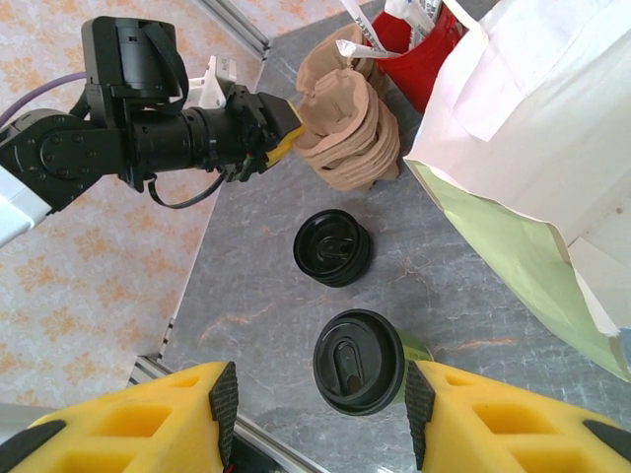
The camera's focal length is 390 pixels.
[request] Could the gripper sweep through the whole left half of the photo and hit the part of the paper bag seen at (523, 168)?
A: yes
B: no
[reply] B
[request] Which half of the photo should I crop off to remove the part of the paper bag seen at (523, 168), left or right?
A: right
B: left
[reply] A
